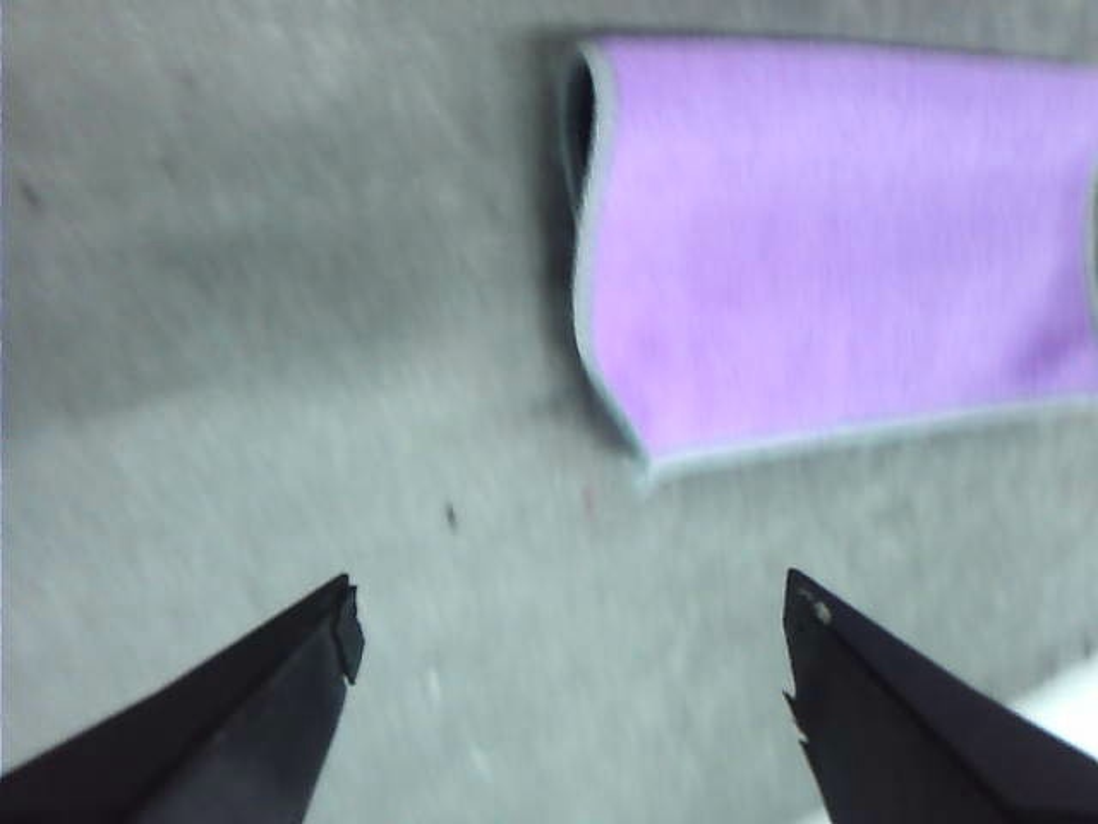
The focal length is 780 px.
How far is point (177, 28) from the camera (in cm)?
18.2
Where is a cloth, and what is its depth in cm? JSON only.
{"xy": [836, 239], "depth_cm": 25.9}
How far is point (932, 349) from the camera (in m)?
0.290
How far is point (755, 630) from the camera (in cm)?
27.8
